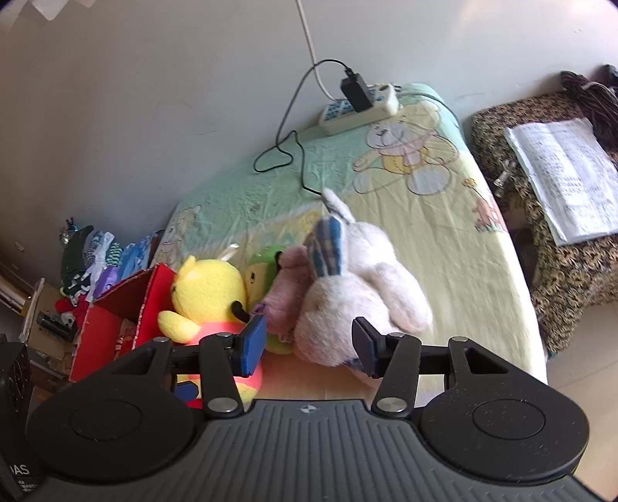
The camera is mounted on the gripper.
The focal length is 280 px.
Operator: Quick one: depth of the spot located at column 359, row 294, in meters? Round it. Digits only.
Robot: 0.23
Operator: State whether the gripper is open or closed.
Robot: The gripper is open, with a gap between its two black jaws.
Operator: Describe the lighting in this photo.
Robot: The scene is brightly and fairly evenly lit, with the wall darker towards the left.
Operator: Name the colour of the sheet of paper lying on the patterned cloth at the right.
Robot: The sheet of paper is white.
